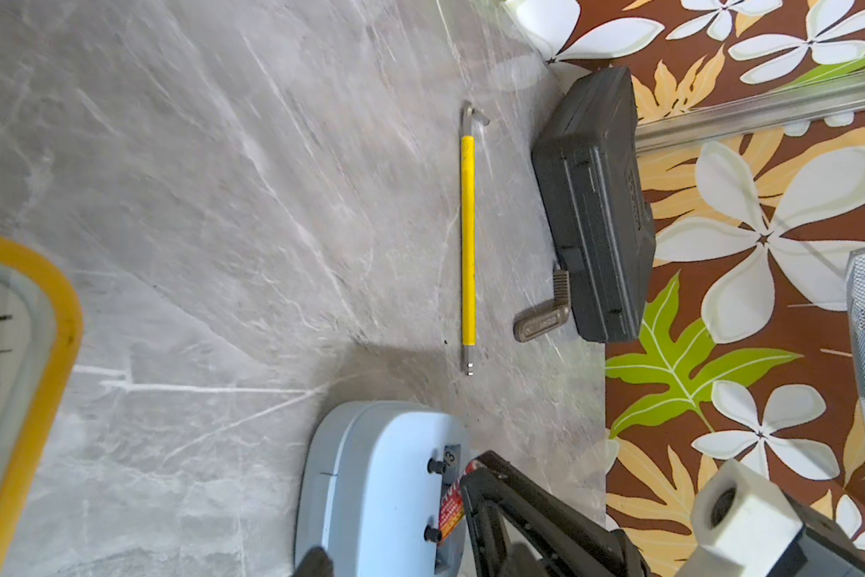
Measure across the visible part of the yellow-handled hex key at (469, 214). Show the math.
Actual size: about 17.6 cm
Opposite edges: (461, 359), (475, 108)
Size in the image = sqrt((475 - 461)^2 + (359 - 108)^2) = 251 px
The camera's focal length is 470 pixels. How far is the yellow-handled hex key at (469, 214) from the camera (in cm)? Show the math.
Distance = focal length * actual size / size in the image = 470 * 17.6 / 251 = 33.0 cm
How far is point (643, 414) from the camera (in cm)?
67.0
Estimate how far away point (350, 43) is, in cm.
25.0
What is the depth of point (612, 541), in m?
0.23
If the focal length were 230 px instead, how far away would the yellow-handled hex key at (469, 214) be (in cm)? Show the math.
Distance = focal length * actual size / size in the image = 230 * 17.6 / 251 = 16.1 cm
